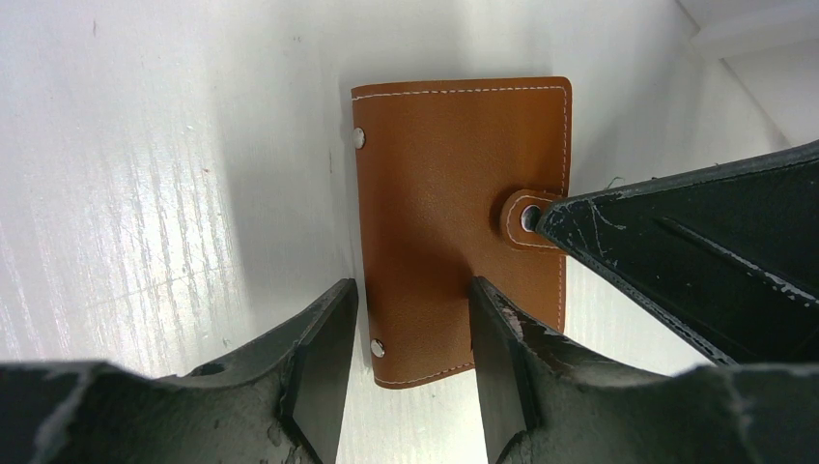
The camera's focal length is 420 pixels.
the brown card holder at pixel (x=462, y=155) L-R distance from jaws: right by 1.8 cm
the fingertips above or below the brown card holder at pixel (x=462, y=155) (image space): below
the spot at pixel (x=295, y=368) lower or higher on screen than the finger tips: lower
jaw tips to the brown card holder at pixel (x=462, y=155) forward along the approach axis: 2.9 cm
